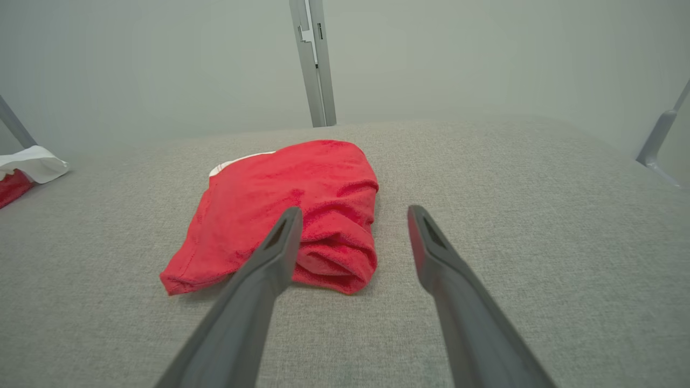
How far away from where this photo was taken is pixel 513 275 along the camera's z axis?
189 mm

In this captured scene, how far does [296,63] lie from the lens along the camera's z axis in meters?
0.633

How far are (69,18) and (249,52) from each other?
0.430 m

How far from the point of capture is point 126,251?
239 millimetres

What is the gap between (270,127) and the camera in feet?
2.409

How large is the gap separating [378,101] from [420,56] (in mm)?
137

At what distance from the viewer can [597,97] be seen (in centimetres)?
62.7

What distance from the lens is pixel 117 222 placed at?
0.273 meters

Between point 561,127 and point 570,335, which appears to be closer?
point 570,335

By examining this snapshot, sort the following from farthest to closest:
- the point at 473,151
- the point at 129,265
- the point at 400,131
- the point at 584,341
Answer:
the point at 400,131 → the point at 473,151 → the point at 129,265 → the point at 584,341

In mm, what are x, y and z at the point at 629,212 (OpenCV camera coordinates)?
(261, 18, 231)

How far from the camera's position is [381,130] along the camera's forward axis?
40.1 cm

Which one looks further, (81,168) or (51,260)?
(81,168)

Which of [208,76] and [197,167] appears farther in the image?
[208,76]

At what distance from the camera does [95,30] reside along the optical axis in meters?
0.597

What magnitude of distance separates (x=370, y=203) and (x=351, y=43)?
20.26 inches

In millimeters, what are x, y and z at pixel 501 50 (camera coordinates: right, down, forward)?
(352, -316, 582)

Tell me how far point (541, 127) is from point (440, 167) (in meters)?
0.196

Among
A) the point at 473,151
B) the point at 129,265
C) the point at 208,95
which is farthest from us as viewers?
the point at 208,95

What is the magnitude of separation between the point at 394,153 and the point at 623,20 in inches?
25.43

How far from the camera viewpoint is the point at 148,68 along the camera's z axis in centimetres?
64.7

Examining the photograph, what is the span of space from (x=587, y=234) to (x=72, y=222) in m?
0.508

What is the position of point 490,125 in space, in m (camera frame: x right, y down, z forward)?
(0.214, -0.098, 0.386)
